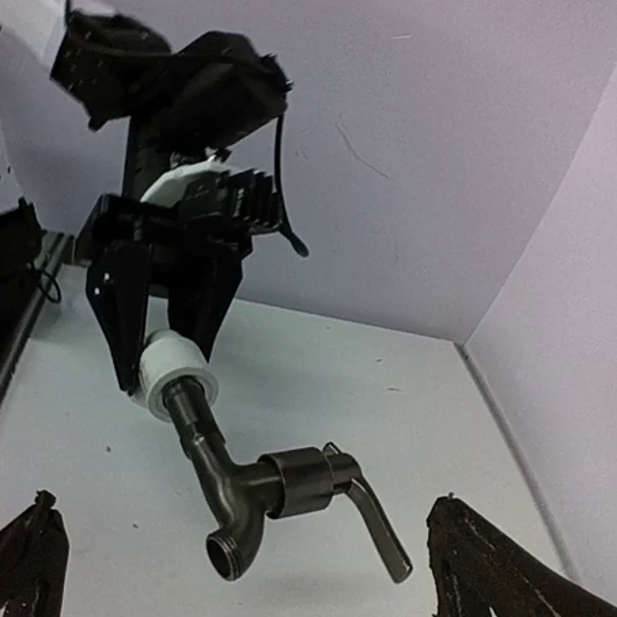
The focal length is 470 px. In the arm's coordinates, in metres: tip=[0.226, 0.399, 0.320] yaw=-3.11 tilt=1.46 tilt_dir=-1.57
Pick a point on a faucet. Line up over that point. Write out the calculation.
Faucet: at (295, 481)
Where the gripper would land: below the picture
Gap right in the picture ≈ 0.037 m
Gap up in the picture ≈ 0.065 m
Picture right, in the arm's axes = (cos(yaw), sin(yaw)) = (cos(-3.11), sin(-3.11)) = (-1.000, -0.032)
Picture up, in the arm's axes = (-sin(yaw), cos(yaw)) = (0.032, -1.000)
Move = gap right · picture right + gap up · picture up = 0.037 · (-1.000, -0.032) + 0.065 · (0.032, -1.000) = (-0.035, -0.066) m
Target = tip + move = (0.226, 0.399) + (-0.035, -0.066) = (0.191, 0.333) m
Length of the move = √((-0.035)² + (-0.066)²) = 0.075 m
Lined up before moving (within 0.02 m)? 0.075 ≥ 0.02, so no
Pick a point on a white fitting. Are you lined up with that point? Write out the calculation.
White fitting: at (170, 358)
Where the gripper would land: below the picture
Gap right in the picture ≈ -0.024 m
Gap up in the picture ≈ 0.134 m
Picture right, in the arm's axes = (cos(yaw), sin(yaw)) = (cos(-3.11), sin(-3.11)) = (-1.000, -0.032)
Picture up, in the arm's axes = (-sin(yaw), cos(yaw)) = (0.032, -1.000)
Move = gap right · picture right + gap up · picture up = -0.024 · (-1.000, -0.032) + 0.134 · (0.032, -1.000) = (0.028, -0.133) m
Target = tip + move = (0.226, 0.399) + (0.028, -0.133) = (0.254, 0.266) m
Length of the move = √(0.028² + (-0.133)²) = 0.136 m
Lined up (within 0.02 m)? 0.136 ≥ 0.02, so no
